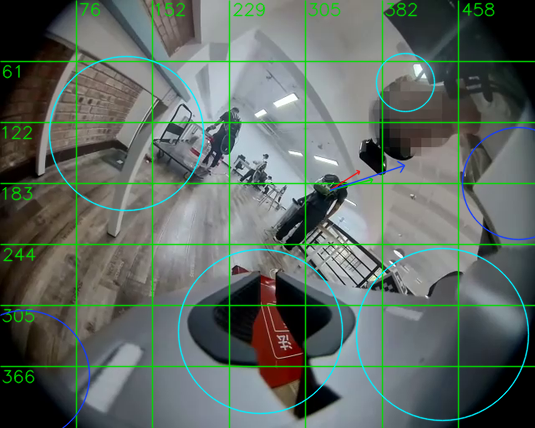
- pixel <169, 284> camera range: 501 mm
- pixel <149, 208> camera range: 761 mm
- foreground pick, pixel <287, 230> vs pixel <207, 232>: Pixel <207, 232>
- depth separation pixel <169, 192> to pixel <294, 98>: 1518 mm
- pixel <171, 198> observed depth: 1058 mm
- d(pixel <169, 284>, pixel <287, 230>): 1942 mm
